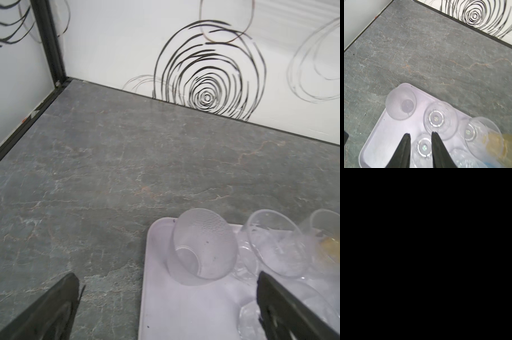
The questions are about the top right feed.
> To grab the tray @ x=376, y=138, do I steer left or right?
left
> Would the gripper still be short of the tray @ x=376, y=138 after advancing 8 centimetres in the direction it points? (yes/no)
yes
